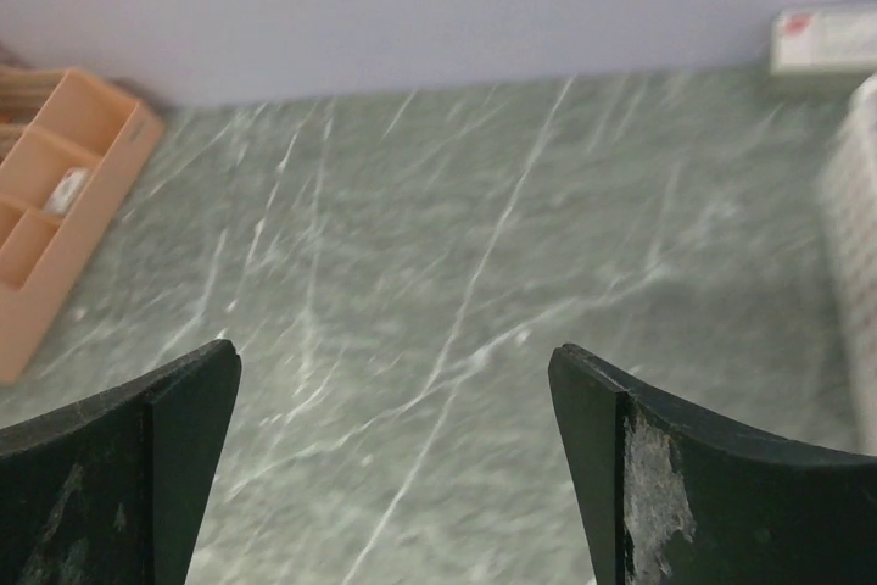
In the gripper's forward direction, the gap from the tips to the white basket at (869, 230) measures 0.13 m.
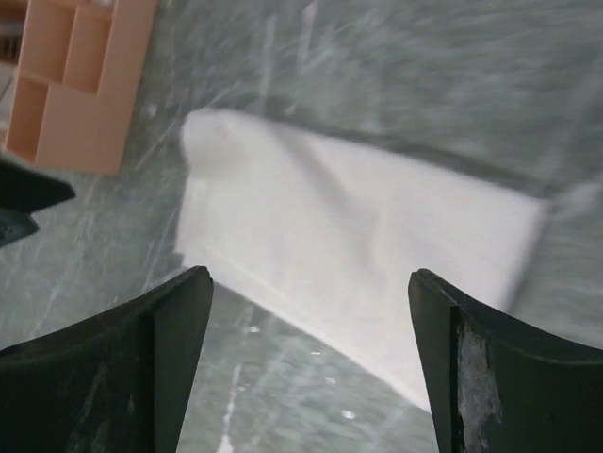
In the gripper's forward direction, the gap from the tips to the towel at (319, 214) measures 0.14 m.
